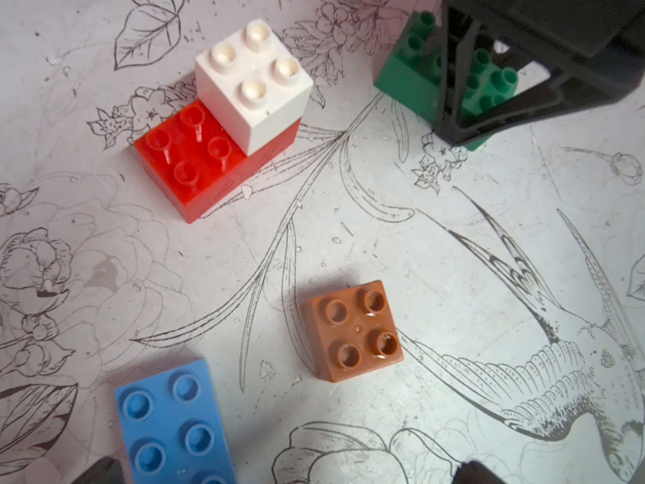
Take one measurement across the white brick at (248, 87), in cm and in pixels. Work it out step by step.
Physical size ≈ 3.5 cm
Edges: (213, 115), (290, 54)
Size in pixels = √((290 − 213)² + (115 − 54)²) = 98 px
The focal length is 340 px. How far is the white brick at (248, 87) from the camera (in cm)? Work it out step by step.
Distance from the camera = focal length × physical size / size in pixels = 340 × 3.5 / 98 = 12.1 cm
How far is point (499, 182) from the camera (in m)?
0.19
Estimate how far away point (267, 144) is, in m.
0.14
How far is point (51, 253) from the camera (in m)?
0.14
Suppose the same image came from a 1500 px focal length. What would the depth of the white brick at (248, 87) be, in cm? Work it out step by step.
Distance from the camera = focal length × physical size / size in pixels = 1500 × 3.5 / 98 = 53.6 cm
